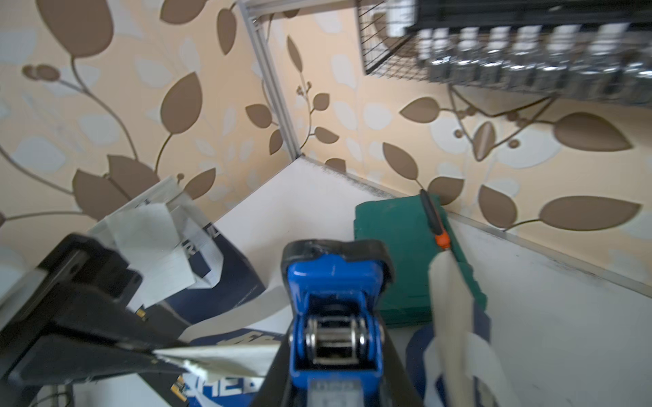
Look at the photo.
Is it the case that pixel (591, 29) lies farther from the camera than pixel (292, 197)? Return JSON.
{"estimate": false}

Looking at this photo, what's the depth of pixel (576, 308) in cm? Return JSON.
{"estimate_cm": 35.5}

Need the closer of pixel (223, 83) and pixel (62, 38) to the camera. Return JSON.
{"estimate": "pixel (62, 38)"}

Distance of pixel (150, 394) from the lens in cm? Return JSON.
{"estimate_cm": 38.8}

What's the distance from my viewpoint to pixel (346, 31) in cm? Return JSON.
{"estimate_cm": 47.6}

